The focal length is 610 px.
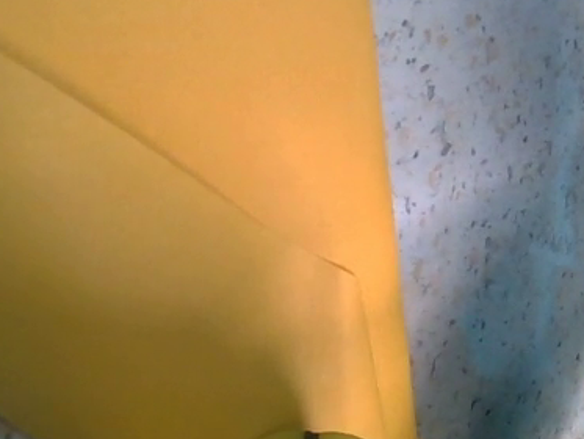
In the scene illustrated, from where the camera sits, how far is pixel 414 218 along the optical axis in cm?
10.8

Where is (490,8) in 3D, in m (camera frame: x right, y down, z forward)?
(0.038, -0.040, 0.115)

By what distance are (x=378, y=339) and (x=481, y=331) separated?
0.128ft

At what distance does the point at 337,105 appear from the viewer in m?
0.089

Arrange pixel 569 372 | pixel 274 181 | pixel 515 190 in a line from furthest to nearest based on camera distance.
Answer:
pixel 569 372, pixel 515 190, pixel 274 181

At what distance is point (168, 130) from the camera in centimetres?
7.0

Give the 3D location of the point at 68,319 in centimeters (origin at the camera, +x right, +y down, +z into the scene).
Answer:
(-2.4, 1.1, 6.4)

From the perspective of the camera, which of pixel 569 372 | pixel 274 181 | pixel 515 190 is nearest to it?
pixel 274 181

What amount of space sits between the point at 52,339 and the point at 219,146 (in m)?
0.029

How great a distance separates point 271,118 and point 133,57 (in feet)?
0.069

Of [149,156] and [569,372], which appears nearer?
[149,156]

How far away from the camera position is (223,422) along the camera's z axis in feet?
0.266

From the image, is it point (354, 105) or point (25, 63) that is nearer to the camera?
point (25, 63)

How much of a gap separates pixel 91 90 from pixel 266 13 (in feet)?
0.086

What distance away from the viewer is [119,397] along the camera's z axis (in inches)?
2.76

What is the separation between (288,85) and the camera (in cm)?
8.2

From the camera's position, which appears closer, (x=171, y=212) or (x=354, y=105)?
(x=171, y=212)

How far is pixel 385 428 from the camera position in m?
0.111

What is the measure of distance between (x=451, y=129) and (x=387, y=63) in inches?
0.89

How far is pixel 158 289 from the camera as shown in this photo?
7.1 centimetres

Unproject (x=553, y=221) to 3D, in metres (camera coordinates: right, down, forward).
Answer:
(0.065, 0.001, 0.150)

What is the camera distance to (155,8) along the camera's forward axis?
67mm
